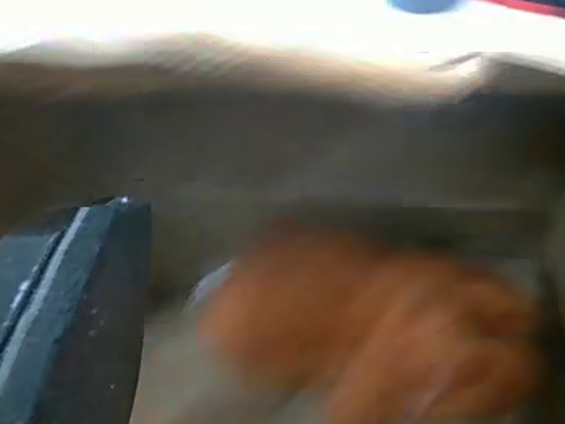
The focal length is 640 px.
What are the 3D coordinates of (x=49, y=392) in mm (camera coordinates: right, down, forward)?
(-22, 17, 61)

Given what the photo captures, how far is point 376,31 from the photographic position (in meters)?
0.424

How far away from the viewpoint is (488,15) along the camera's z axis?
42.6 centimetres

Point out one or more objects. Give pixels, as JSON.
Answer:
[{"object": "paper bag", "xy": [269, 115]}]

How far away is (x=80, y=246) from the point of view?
0.074m

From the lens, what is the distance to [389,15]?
441 millimetres

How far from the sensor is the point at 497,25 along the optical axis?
16.30 inches

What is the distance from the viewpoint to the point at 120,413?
8.2 centimetres

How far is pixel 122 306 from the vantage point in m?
0.083

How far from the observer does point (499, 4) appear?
0.438 meters
